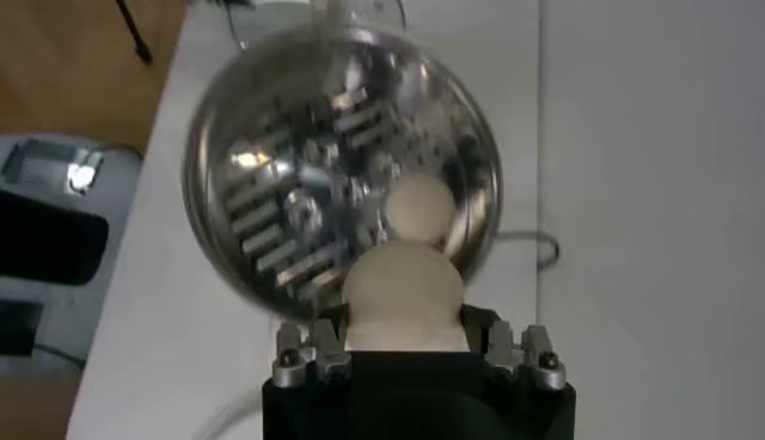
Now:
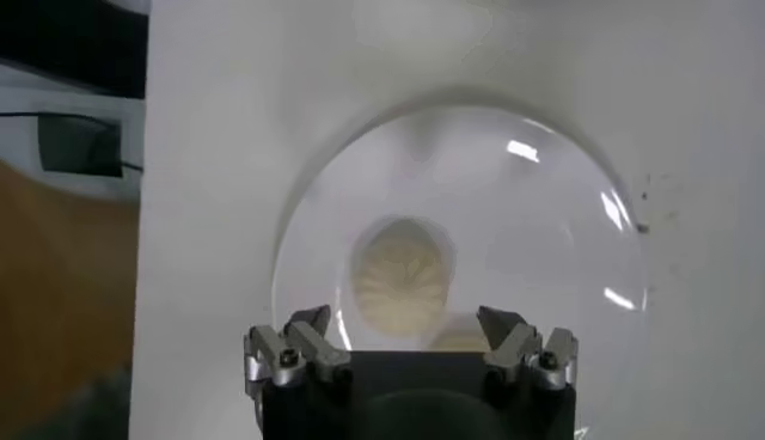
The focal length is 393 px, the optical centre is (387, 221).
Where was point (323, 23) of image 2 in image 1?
[222, 331]
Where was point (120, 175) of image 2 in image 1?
[28, 354]
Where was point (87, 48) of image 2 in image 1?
[30, 250]
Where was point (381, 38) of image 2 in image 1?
[261, 342]
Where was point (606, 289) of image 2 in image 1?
out of view
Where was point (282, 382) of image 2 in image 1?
on the gripper
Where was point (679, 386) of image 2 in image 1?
out of view
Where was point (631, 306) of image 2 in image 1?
out of view
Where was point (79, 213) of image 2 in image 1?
out of view
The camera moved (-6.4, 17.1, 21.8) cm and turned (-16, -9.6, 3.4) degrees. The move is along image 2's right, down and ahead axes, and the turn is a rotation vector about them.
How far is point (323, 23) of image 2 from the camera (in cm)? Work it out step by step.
In image 1: (222, 331)
Lens distortion: small
Without the rotation = (222, 331) rotated by (16, 9.6, -3.4) degrees = (303, 223)
Shift in y = 223 - 23 = 200 px
Pixels from centre = 223 - 221 = 2 px
Depth = (focal length * move down - pixels from centre * move ahead) / shift = (393 * 17.1 - 2 * 21.8) / 200 = (6720.3 - 43.6) / 200 = 6676.7 / 200 = 33.4 cm
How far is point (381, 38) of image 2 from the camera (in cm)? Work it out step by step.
In image 1: (261, 342)
Lens distortion: small
Without the rotation = (261, 342) rotated by (16, 9.6, -3.4) degrees = (338, 231)
Shift in y = 231 - 38 = 193 px
Pixels from centre = 231 - 221 = 10 px
Depth = (focal length * move down - pixels from centre * move ahead) / shift = (393 * 17.1 - 10 * 21.8) / 193 = (6720.3 - 218) / 193 = 6502.3 / 193 = 33.7 cm
